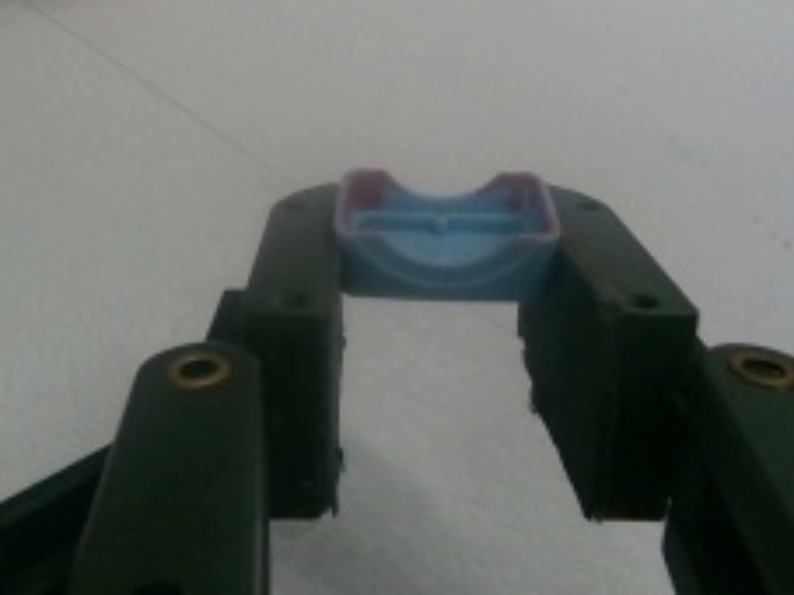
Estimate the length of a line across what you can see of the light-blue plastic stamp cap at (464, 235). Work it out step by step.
Actual span ≈ 2.3 cm
Endpoints: (333, 233), (557, 238)
Span in the image = √((557 - 333)² + (238 - 233)²) = 224 px
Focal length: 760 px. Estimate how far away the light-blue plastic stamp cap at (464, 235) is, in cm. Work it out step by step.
Distance from the camera = focal length × actual span / span in the image = 760 × 2.3 / 224 = 7.8 cm
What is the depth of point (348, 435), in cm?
14.1
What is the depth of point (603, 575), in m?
0.129
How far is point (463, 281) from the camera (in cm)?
7.9
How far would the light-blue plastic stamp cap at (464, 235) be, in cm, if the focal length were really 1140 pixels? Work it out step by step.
Distance from the camera = focal length × actual span / span in the image = 1140 × 2.3 / 224 = 11.7 cm
